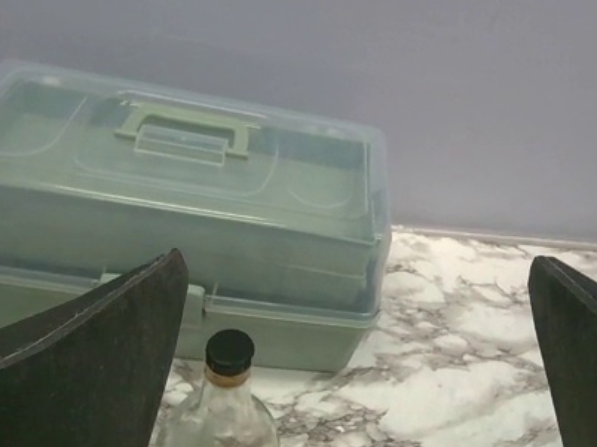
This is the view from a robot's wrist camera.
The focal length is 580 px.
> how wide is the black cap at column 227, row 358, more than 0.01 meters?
yes
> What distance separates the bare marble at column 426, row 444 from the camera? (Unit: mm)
604 millimeters
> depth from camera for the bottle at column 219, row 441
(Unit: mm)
386 millimeters
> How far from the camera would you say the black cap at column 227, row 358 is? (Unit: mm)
339 millimeters
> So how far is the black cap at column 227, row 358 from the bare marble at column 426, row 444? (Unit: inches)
13 inches
